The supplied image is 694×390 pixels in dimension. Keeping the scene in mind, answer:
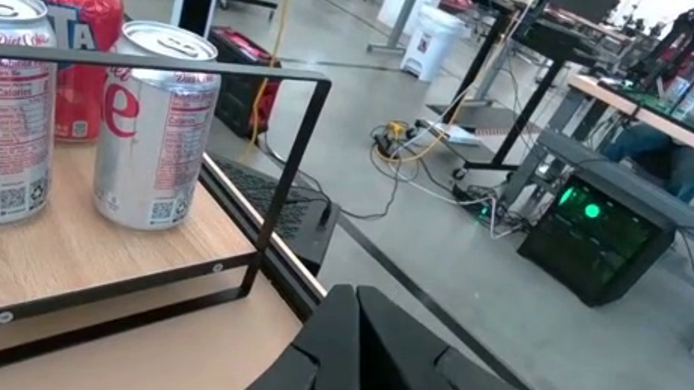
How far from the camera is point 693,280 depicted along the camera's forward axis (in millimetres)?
3372

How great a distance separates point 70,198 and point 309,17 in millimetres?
5028

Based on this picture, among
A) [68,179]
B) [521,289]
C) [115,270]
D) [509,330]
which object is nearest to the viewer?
[115,270]

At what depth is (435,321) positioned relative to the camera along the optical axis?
2008 millimetres

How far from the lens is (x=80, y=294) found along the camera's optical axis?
26.3cm

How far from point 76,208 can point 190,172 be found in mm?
83

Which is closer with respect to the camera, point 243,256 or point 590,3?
point 243,256

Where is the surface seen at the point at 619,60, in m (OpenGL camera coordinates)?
(1.448, 0.711, -2.735)

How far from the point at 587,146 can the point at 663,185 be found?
0.401m

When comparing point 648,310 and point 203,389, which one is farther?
point 648,310

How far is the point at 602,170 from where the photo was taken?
2.473m

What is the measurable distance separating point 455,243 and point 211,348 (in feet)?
7.967

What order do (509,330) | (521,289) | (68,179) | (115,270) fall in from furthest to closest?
(521,289), (509,330), (68,179), (115,270)

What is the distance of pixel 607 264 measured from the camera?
8.311ft

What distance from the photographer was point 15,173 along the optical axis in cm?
25.8

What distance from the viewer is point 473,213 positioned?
307.1 cm

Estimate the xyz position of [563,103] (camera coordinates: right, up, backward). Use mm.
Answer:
(1159, 489, -2725)

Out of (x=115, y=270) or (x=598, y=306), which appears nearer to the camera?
(x=115, y=270)

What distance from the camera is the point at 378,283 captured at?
207.0 cm

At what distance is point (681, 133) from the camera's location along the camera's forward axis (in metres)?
2.192

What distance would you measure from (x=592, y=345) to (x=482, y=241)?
0.753m

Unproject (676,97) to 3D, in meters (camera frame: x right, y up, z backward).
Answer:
(1.502, 0.443, -2.350)

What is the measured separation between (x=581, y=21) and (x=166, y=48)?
3046 mm
